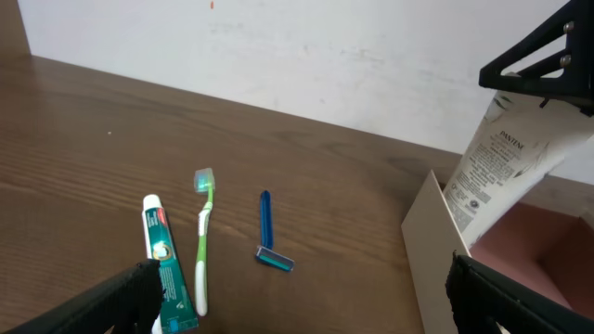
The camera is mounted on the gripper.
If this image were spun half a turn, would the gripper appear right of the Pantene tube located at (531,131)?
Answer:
yes
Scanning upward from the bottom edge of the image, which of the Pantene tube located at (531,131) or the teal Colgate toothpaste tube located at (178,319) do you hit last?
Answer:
the Pantene tube
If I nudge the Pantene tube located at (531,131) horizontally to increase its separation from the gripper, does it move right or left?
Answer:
right
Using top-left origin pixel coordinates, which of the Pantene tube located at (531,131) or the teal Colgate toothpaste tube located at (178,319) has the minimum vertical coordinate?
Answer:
the Pantene tube
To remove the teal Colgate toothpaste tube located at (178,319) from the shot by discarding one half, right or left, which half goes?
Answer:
left
